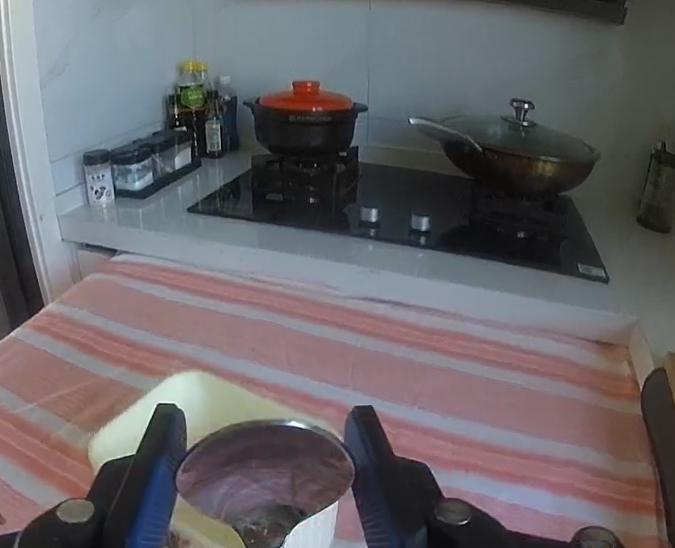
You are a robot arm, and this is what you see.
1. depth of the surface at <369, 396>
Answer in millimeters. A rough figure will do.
561 mm, roughly.
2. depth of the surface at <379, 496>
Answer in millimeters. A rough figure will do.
86 mm, roughly.
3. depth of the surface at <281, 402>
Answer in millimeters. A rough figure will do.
543 mm, roughly.
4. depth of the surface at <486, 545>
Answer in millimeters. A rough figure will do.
68 mm, roughly.
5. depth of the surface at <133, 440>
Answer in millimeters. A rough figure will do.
349 mm, roughly.
